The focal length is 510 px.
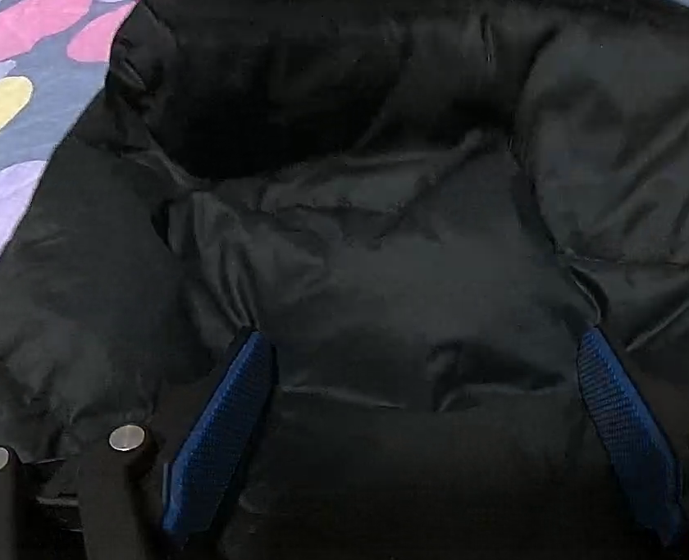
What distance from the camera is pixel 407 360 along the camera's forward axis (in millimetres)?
123

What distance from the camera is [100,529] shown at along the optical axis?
5.6 centimetres

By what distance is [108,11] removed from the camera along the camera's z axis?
33.1cm

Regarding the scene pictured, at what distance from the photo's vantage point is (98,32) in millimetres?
306

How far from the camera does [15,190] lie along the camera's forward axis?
20.2 centimetres

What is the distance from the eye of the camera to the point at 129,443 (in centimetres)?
7.2

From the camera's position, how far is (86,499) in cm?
6.0
